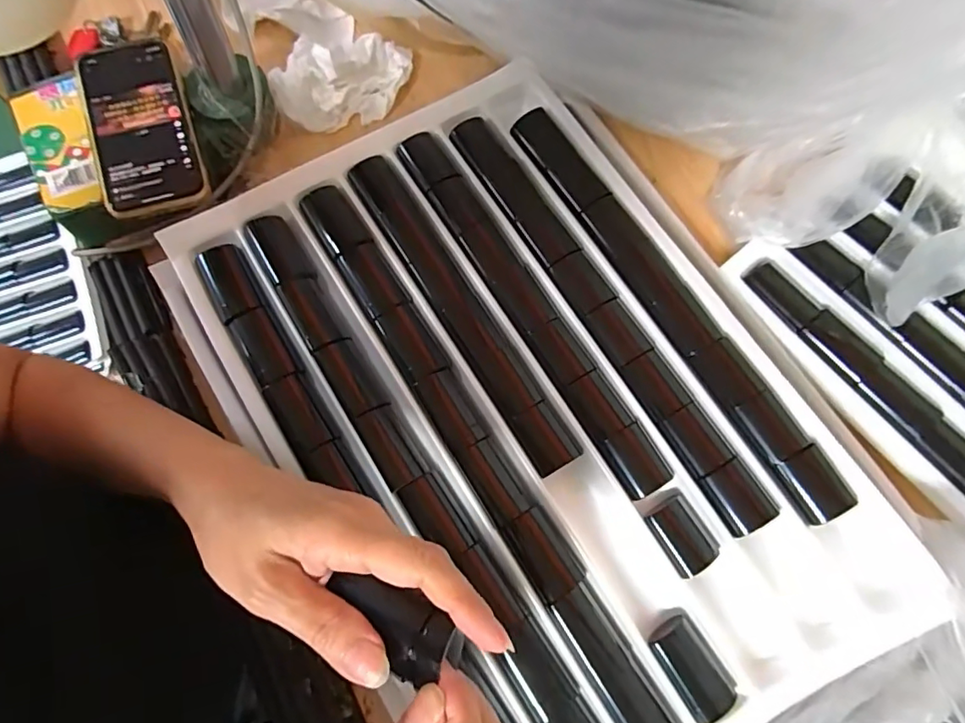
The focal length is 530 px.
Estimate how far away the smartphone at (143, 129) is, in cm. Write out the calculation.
Edges: (118, 44), (162, 215)
True size across the view ~ 13.9 cm
Apparent size = sqrt((162 - 118)**2 + (215 - 44)**2) = 177 px
Depth = focal length * true size / apparent size = 530 * 13.9 / 177 = 41.6 cm
